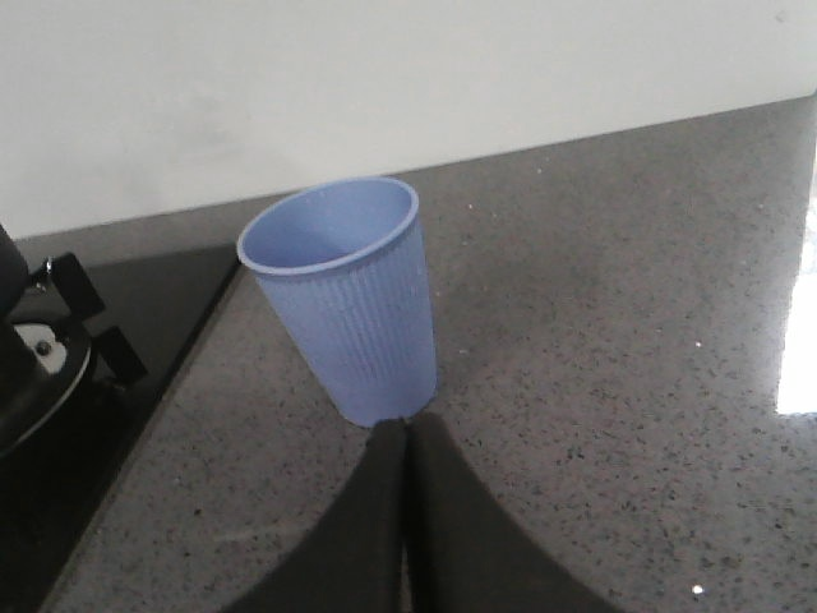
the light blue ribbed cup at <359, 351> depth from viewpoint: 27.4 centimeters
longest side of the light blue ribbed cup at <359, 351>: 11.8 centimeters
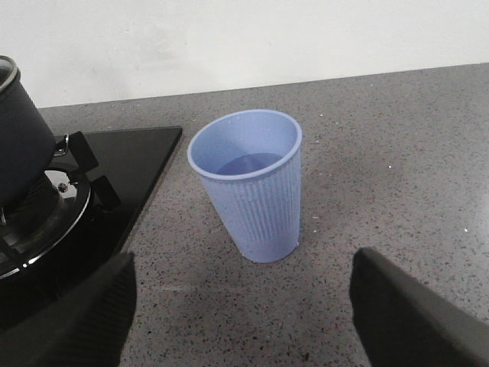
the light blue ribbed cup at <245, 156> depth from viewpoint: 31.3 centimeters
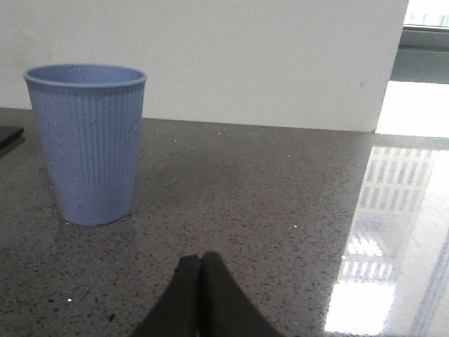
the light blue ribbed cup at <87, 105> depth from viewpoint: 23.4 centimeters
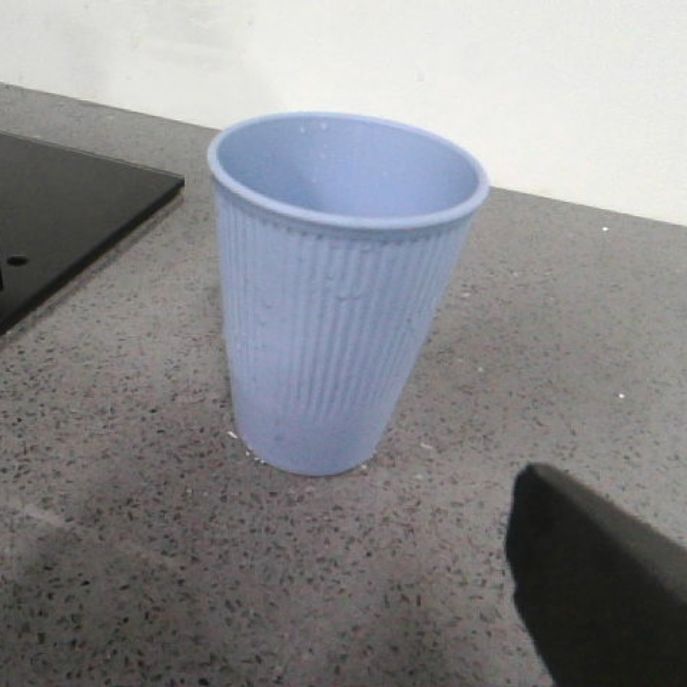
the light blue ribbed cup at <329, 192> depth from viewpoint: 23.3 centimeters
